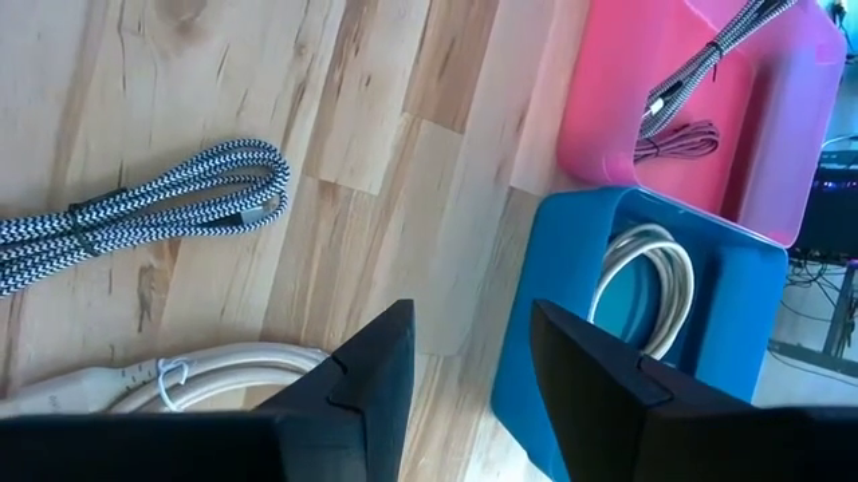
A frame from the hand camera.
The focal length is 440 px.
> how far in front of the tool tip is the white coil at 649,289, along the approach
~25.3 centimetres
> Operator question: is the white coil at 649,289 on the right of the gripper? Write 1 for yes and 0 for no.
1
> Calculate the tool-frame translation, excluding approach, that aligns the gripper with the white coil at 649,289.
17.9 centimetres right and 12.3 centimetres down
